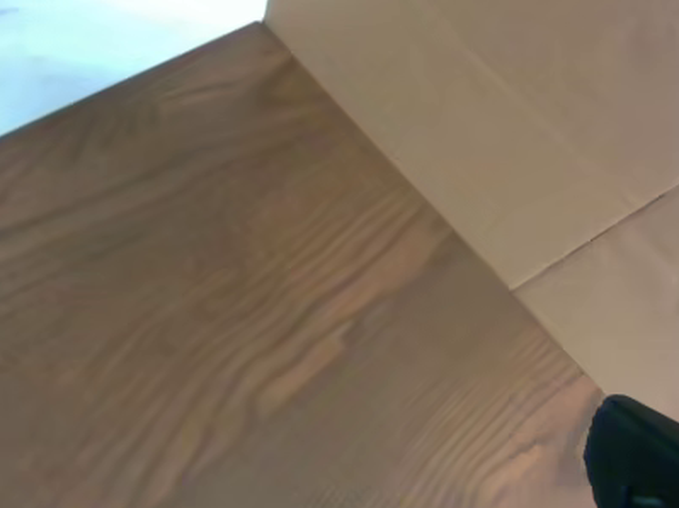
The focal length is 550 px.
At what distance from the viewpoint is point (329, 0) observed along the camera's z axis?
0.526 m

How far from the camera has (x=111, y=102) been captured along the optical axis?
0.533 metres

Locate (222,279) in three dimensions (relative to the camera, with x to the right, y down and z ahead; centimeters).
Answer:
(-10.7, 2.3, 49.1)

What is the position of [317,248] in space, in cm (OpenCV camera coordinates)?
(-2.2, -0.5, 52.9)

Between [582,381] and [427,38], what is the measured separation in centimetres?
34.8

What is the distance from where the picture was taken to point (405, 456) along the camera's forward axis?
18.63 inches

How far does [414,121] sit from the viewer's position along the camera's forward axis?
527 mm

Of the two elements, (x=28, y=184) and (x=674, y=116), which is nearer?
(x=674, y=116)

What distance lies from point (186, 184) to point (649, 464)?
485mm

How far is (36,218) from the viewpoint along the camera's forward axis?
46.7 cm

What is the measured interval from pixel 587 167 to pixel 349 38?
0.822 ft

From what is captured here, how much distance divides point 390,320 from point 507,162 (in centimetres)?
17.3

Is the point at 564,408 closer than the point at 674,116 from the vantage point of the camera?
No

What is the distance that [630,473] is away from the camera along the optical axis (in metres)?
0.090

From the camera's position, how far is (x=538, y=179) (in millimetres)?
459

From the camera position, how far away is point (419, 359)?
51.2cm

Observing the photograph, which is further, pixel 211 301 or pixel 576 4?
pixel 211 301

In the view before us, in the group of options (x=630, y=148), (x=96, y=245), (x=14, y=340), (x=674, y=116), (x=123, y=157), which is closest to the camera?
(x=674, y=116)

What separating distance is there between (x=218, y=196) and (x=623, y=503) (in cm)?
47.0

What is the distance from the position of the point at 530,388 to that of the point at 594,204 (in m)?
0.189

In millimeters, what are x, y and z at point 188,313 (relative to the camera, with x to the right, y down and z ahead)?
(-132, 52, 471)

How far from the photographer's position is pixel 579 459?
0.515 m

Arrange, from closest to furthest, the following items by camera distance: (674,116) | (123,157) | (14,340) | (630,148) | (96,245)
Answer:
1. (674,116)
2. (630,148)
3. (14,340)
4. (96,245)
5. (123,157)
